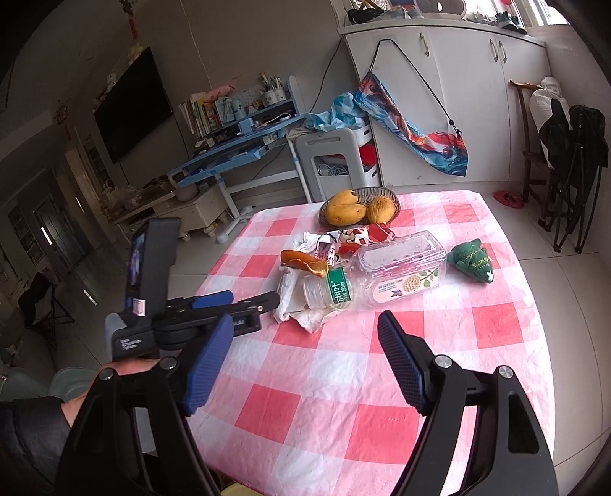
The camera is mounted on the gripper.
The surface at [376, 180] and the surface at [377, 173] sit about 44 mm from each other.
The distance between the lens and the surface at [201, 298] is 260 mm.
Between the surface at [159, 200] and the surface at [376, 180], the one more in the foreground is the surface at [376, 180].
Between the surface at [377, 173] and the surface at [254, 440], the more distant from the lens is the surface at [377, 173].
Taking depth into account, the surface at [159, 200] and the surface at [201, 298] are 1729 mm apart.
